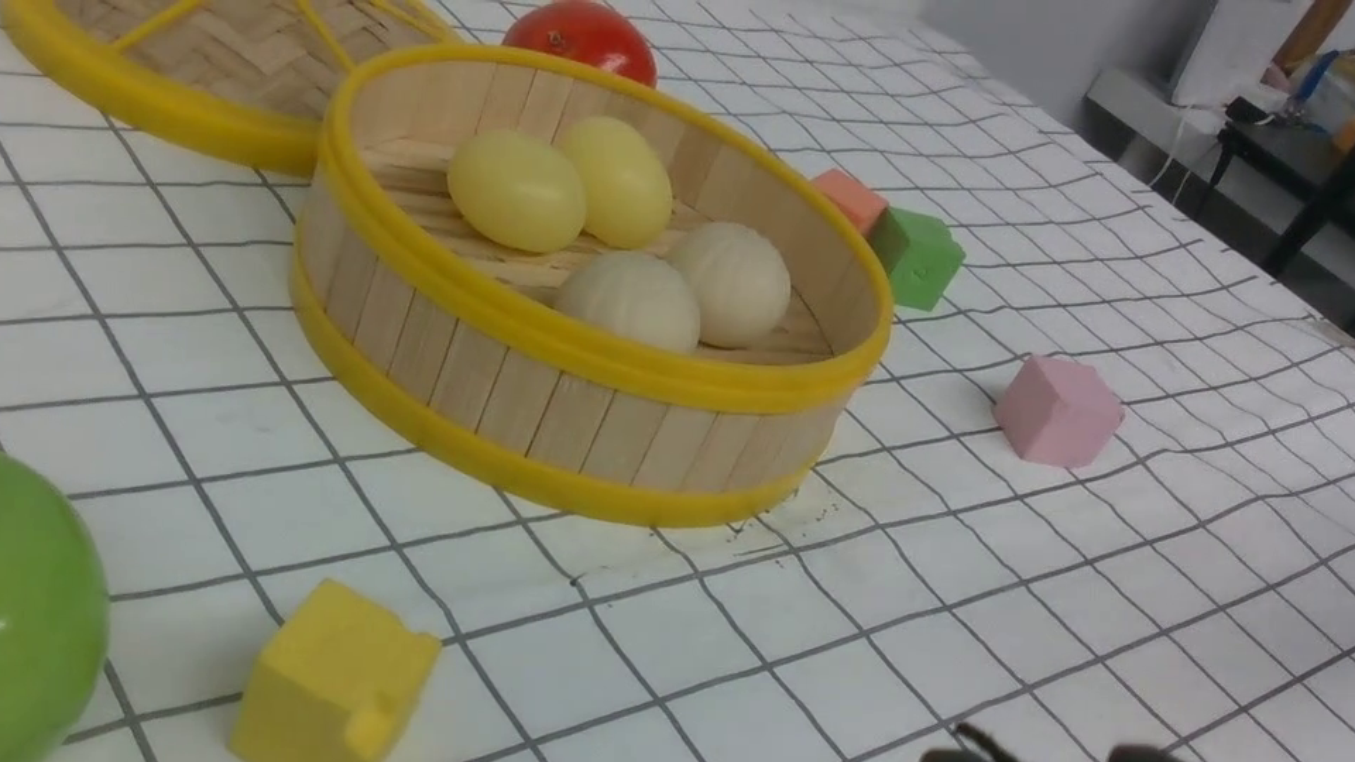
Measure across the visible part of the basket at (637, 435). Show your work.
True span ≈ 19.5 cm
Edge pixels: (312, 185), (848, 395)
Span in the image = √((848 − 312)² + (395 − 185)²) = 576 px
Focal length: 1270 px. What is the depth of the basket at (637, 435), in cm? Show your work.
Depth = focal length × true span ÷ span in the image = 1270 × 19.5 ÷ 576 = 43.0 cm
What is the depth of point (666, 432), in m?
0.406
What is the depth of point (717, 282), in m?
0.467
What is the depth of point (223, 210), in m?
0.483
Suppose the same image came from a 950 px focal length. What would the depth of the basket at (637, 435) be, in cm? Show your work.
Depth = focal length × true span ÷ span in the image = 950 × 19.5 ÷ 576 = 32.2 cm
